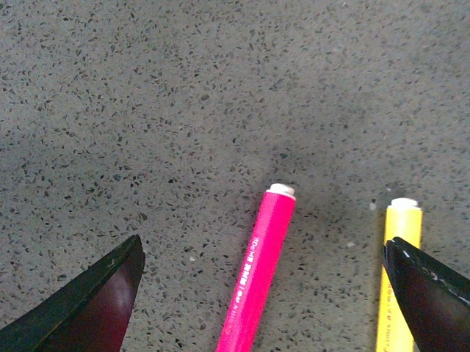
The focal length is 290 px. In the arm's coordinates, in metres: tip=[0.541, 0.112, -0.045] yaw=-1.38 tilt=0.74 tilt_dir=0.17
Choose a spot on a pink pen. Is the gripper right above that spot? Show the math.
Pink pen: at (276, 209)
Spot straight below the gripper: (249, 244)
Gap right in the picture ≈ 0.012 m
Gap up in the picture ≈ 0.016 m
Picture right, in the arm's axes = (cos(yaw), sin(yaw)) = (cos(-1.38), sin(-1.38)) = (0.190, -0.982)
Picture up, in the arm's axes = (-sin(yaw), cos(yaw)) = (0.982, 0.190)
Move = gap right · picture right + gap up · picture up = 0.012 · (0.190, -0.982) + 0.016 · (0.982, 0.190) = (0.018, -0.009) m
Goal = tip + move = (0.541, 0.112) + (0.018, -0.009) = (0.559, 0.103) m
Length of the move = √(0.018² + (-0.009)²) = 0.02012 m
Lined up (within 0.02 m)? 0.02012 ≥ 0.02, so no
